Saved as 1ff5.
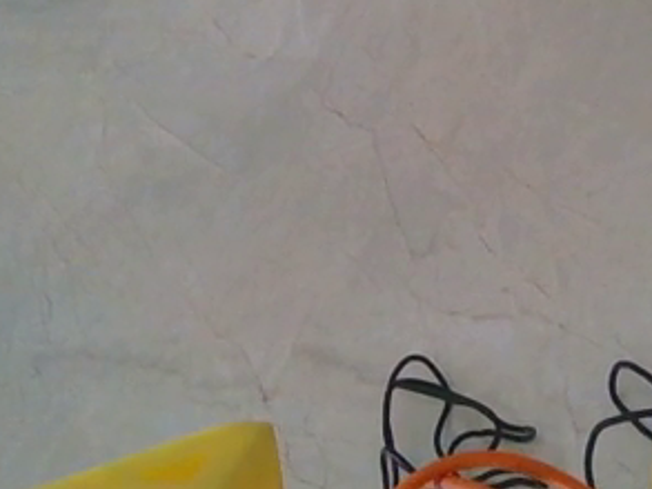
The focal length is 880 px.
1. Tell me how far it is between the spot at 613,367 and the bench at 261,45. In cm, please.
About 22.8 cm
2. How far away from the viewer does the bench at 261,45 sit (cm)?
About 39.2 cm
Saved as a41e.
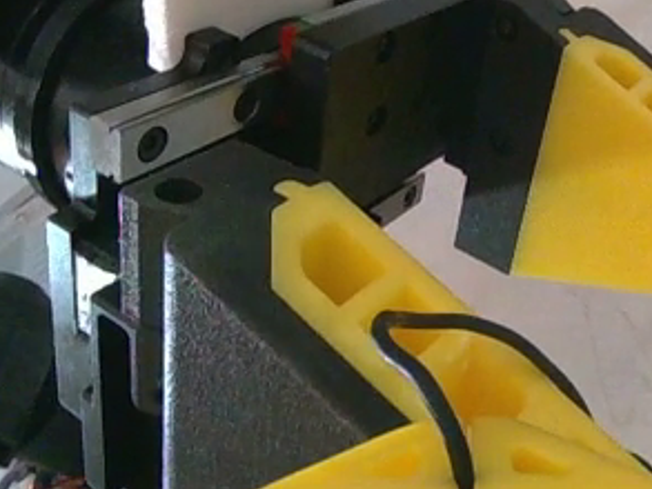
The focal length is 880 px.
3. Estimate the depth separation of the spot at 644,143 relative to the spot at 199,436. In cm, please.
About 5.0 cm
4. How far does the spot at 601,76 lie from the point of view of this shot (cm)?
About 16.3 cm
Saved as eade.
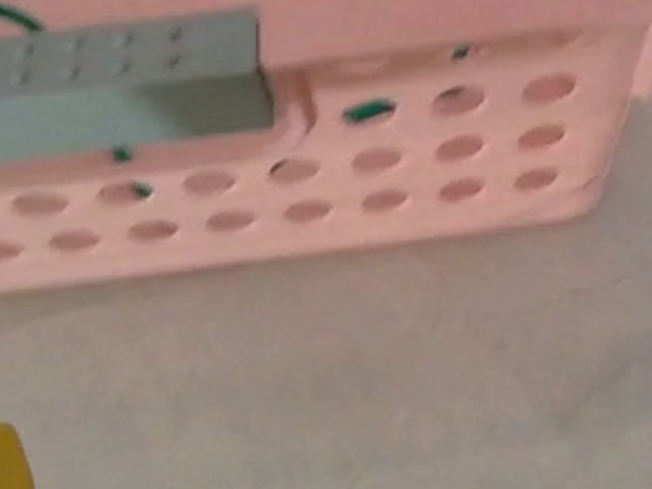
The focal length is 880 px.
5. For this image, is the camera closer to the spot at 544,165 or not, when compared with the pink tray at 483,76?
No
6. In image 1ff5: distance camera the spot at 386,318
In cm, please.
About 28.5 cm
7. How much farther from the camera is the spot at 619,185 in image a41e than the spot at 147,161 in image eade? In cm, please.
2.5 cm
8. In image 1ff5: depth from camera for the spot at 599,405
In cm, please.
About 23.2 cm
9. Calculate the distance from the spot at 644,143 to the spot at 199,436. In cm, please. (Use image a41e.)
About 10.0 cm
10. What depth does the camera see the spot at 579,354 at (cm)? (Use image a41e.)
About 39.6 cm
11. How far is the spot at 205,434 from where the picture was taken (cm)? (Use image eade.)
About 17.6 cm
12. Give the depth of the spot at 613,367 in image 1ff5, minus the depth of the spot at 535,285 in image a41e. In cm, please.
-19.7 cm
